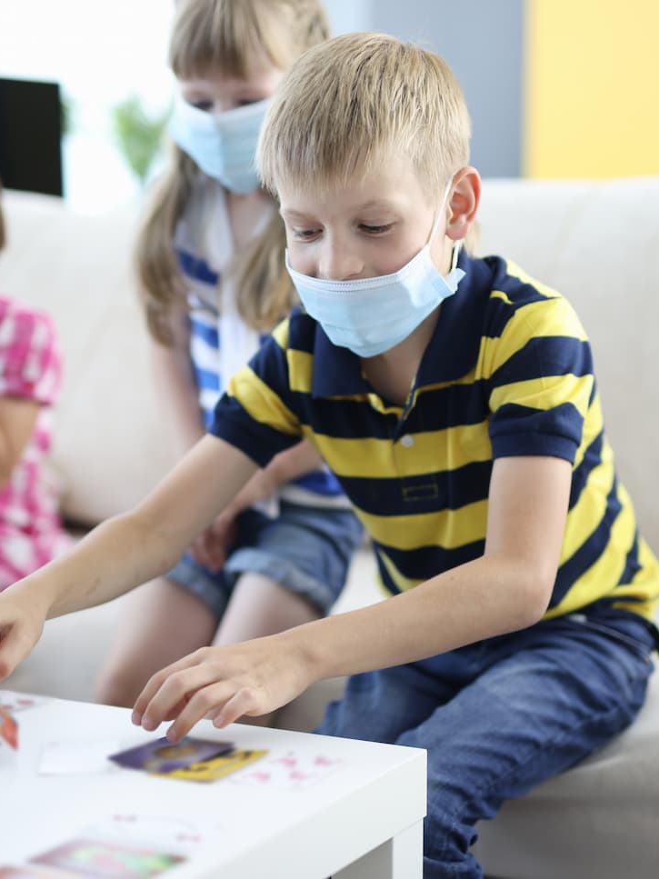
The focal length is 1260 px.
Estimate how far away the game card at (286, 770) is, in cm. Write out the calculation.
Edge pixels: (228, 782), (344, 763)
Real size: about 7.6 cm
Size in pixels = sqrt((344 - 228)^2 + (782 - 763)^2) = 118 px
Depth = focal length * real size / size in pixels = 1260 * 7.6 / 118 = 81.2 cm
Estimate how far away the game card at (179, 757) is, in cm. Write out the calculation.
Edge pixels: (111, 756), (225, 755)
Real size: about 7.7 cm
Size in pixels = sqrt((225 - 111)^2 + (756 - 755)^2) = 114 px
Depth = focal length * real size / size in pixels = 1260 * 7.7 / 114 = 85.1 cm
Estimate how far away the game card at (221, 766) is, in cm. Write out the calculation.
Edge pixels: (171, 779), (265, 750)
Real size: about 6.4 cm
Size in pixels = sqrt((265 - 171)^2 + (779 - 750)^2) = 98 px
Depth = focal length * real size / size in pixels = 1260 * 6.4 / 98 = 82.3 cm
